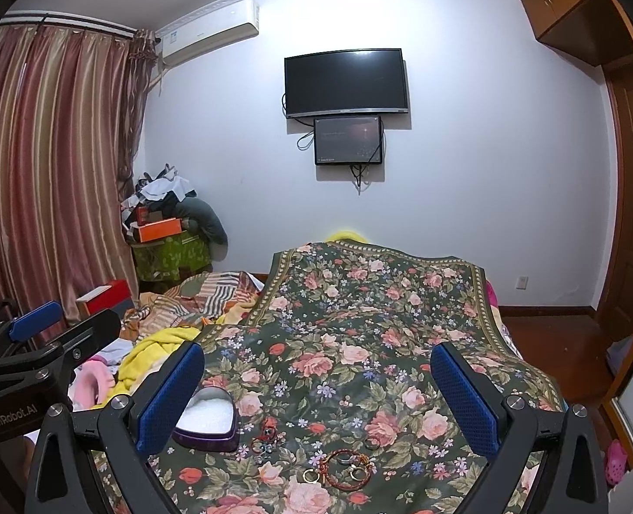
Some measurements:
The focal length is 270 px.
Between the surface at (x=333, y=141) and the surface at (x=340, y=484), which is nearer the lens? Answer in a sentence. The surface at (x=340, y=484) is closer to the camera.
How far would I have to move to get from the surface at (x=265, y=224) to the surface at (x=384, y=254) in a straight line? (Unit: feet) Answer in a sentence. I get 3.5 ft.
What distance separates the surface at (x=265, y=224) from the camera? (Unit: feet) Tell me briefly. Close to 6.0 ft.
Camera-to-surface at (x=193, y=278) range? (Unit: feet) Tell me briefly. Looks like 4.3 ft.
